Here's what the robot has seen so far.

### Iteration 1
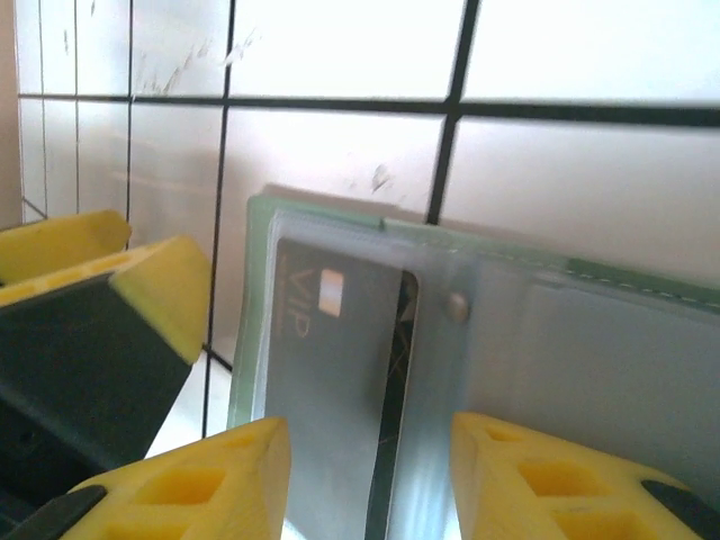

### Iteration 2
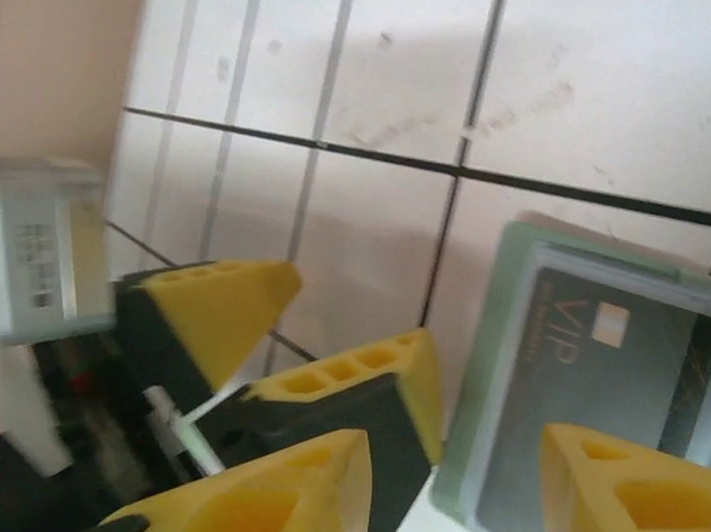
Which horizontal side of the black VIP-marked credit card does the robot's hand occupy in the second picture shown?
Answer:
Left.
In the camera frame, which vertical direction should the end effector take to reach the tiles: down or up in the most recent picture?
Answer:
Up.
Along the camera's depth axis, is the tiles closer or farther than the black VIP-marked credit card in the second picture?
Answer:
Farther.
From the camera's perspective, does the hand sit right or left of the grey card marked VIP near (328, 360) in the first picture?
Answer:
Right.
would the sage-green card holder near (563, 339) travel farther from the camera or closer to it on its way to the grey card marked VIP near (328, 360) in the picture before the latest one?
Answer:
Farther.
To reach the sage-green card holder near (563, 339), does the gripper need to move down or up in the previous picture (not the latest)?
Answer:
Up.
